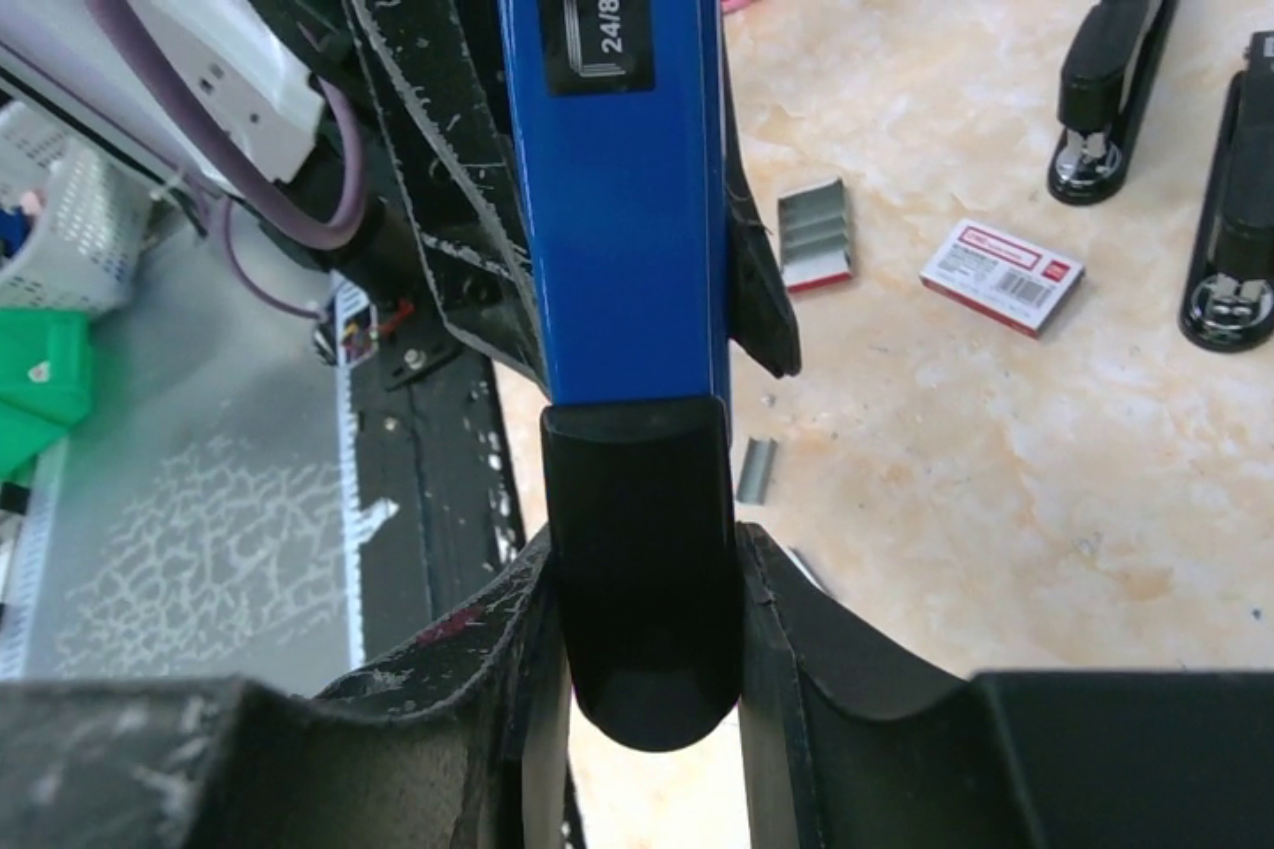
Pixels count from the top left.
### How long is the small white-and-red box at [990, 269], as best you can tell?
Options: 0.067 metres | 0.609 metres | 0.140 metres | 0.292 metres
0.067 metres

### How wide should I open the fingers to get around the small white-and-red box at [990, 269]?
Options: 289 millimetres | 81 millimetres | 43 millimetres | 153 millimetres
43 millimetres

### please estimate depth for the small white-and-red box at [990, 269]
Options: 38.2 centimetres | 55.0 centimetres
38.2 centimetres

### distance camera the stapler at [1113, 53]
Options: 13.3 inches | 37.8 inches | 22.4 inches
13.3 inches

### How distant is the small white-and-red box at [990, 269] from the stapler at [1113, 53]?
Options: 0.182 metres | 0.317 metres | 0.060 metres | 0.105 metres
0.105 metres

